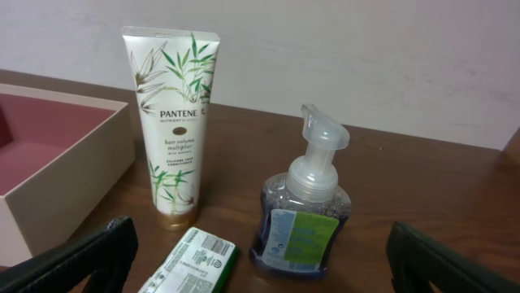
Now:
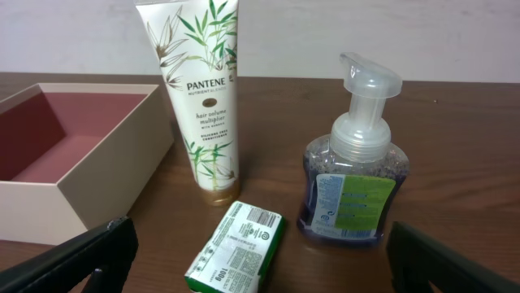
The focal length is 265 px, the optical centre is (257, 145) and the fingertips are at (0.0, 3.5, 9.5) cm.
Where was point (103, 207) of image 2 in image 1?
[51, 224]
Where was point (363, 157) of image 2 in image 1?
[313, 197]
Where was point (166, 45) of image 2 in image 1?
[146, 74]
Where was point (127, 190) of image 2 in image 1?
[79, 208]
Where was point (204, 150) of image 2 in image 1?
[167, 174]
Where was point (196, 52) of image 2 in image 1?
[173, 84]
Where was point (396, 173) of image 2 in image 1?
[340, 214]
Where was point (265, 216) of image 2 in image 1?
[219, 244]
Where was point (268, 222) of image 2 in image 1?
[222, 250]
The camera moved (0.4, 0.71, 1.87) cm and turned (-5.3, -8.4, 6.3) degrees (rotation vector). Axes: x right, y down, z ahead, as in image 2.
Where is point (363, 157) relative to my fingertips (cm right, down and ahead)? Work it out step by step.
In image 1: (313, 197)
Lens distortion: small
With the camera's turn undone = (313, 197) rotated by (5.3, 8.4, -6.3) degrees = (358, 165)
Parallax in y = 165 − 157 = 8 px, too small to triangulate
Depth ≈ 18.5 cm
Right of the camera = (x − centre x) × depth ÷ focal length = (363 − 257) × 18.5 ÷ 265 = 7.4 cm
Down from the camera = (y − centre y) × depth ÷ focal length = (157 − 145) × 18.5 ÷ 265 = 0.8 cm
Offset = (right, down, depth) − fingertips = (7.4, 0.8, 18.5) − (0.0, 3.5, 9.5) = (7.4, -2.7, 9.0) cm
Between the fingers? no
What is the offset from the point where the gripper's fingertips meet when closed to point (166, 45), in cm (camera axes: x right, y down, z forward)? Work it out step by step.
In image 1: (146, 74)
Lens distortion: small
With the camera's turn undone = (146, 74) rotated by (5.3, 8.4, -6.3) degrees = (179, 62)
Parallax in y = 62 − 45 = 17 px
Pixels from centre = 62 − 145 = -83 px
Depth = (focal length × move down − pixels from centre × move ahead) ÷ parallax = (265 × 0.71 − (-83) × 1.87) ÷ 17 = (188.15 − (-155.21)) ÷ 17 = 343.36 ÷ 17 = 20.2 cm
Right of the camera = (x − centre x) × depth ÷ focal length = (166 − 257) × 20.2 ÷ 265 = -6.9 cm
Down from the camera = (y − centre y) × depth ÷ focal length = (45 − 145) × 20.2 ÷ 265 = -7.6 cm
Offset = (right, down, depth) − fingertips = (-6.9, -7.6, 20.2) − (0.0, 3.5, 9.5) = (-6.9, -11.1, 10.7) cm
Between the fingers? no
